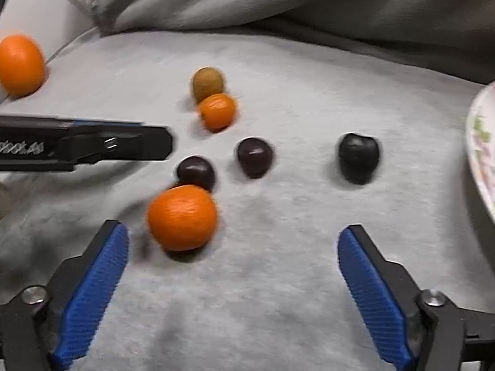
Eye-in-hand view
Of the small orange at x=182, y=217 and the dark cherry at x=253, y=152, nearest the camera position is the small orange.
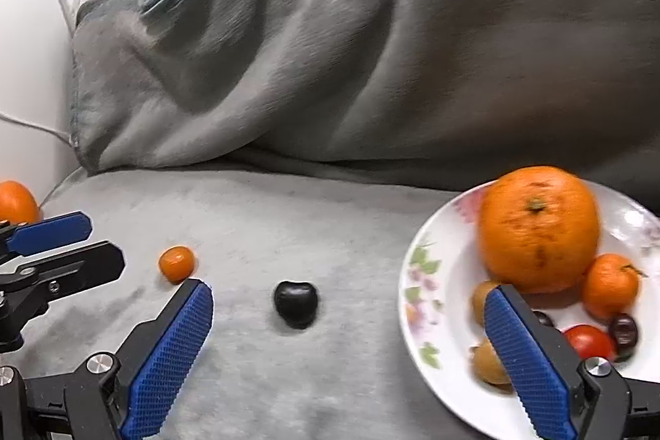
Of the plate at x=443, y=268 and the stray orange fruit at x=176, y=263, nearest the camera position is the plate.
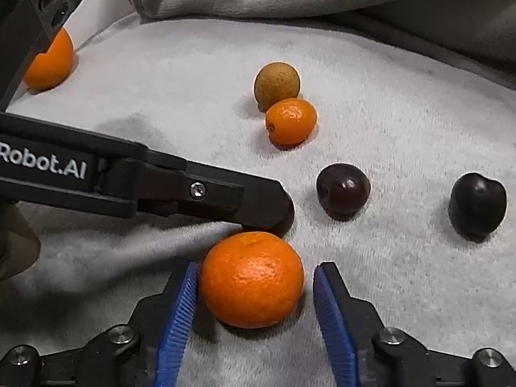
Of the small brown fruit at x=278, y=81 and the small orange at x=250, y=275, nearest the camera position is the small orange.
